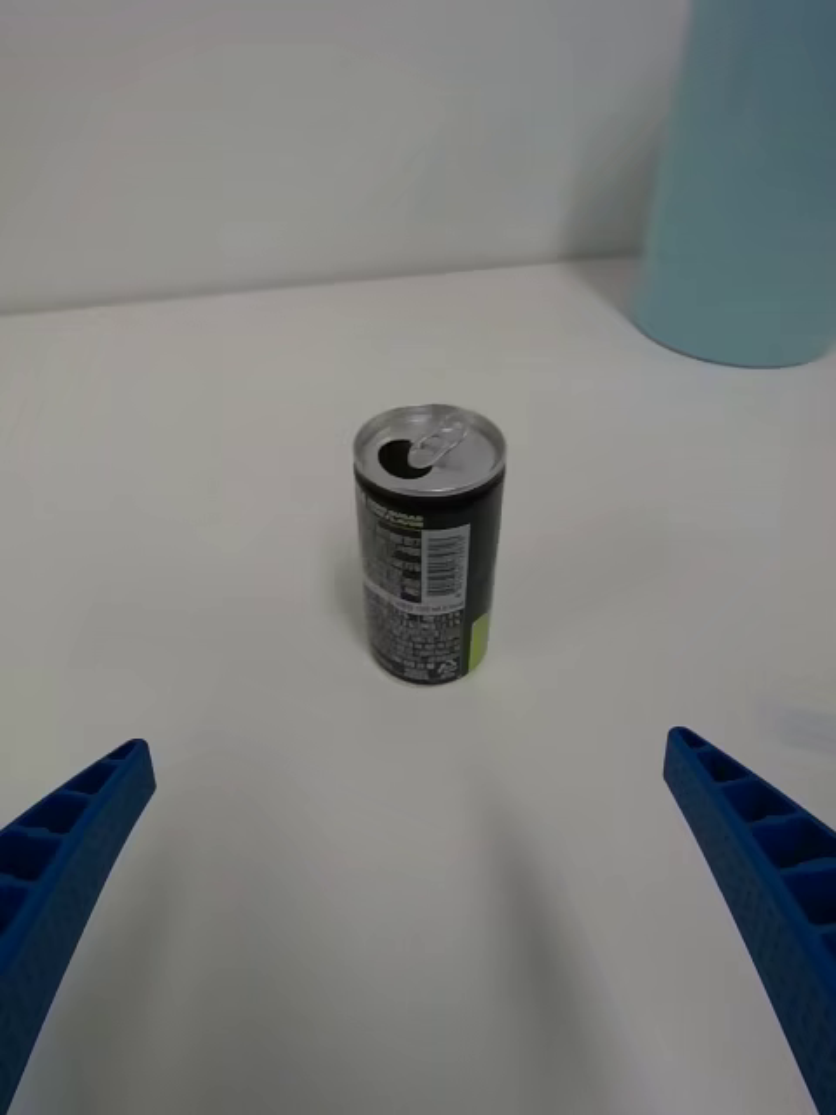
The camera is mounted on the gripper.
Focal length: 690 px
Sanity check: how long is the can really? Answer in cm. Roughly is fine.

approx. 11 cm

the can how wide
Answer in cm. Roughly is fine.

approx. 5 cm

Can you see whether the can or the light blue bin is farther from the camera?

the light blue bin

